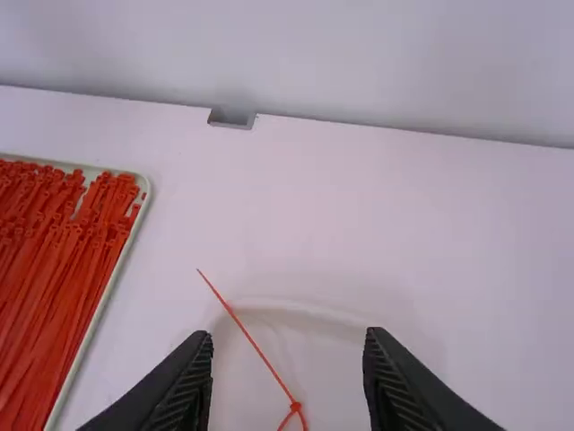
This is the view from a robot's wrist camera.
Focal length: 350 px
- more distant: the spot at <436, 380> or the spot at <273, 58>: spot at <273, 58>
- distance the spot at <436, 380> to the spot at <399, 115> (millimetres): 451
- closer one (the spot at <399, 115>, the spot at <560, 255>): spot at <560, 255>
